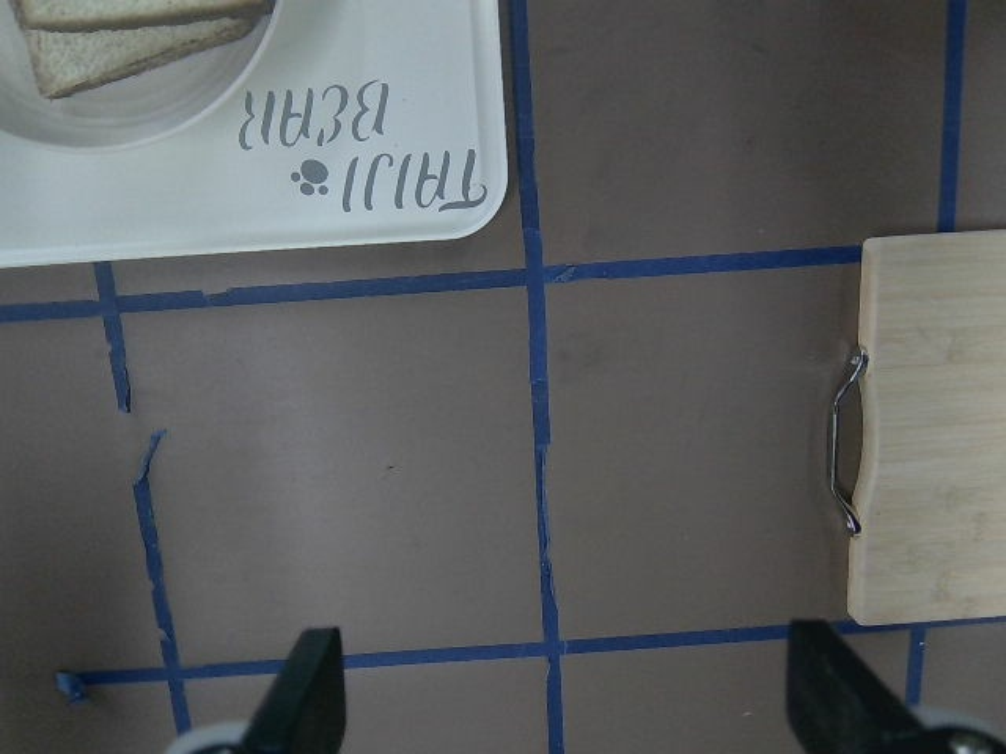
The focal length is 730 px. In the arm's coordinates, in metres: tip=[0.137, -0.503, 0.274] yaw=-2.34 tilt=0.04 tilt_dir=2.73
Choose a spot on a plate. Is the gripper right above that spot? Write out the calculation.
Plate: pixel (145, 109)
Going straight down, the gripper lands at: (520, 403)
Error right in the image ≈ -0.202 m
Error up in the image ≈ 0.172 m
Image right, in the arm's axes = (cos(yaw), sin(yaw)) = (cos(-2.34), sin(-2.34)) = (-0.696, -0.718)
Image up, in the arm's axes = (-sin(yaw), cos(yaw)) = (0.718, -0.696)
Move = error right × image right + error up × image up = -0.202 × (-0.696, -0.718) + 0.172 × (0.718, -0.696) = (0.264, 0.025) m
Goal = tip + move = (0.137, -0.503) + (0.264, 0.025) = (0.401, -0.478) m
Distance to move = √(0.264² + 0.025²) = 0.265 m
Lined up (within 0.02 m)? 0.265 ≥ 0.02, so no
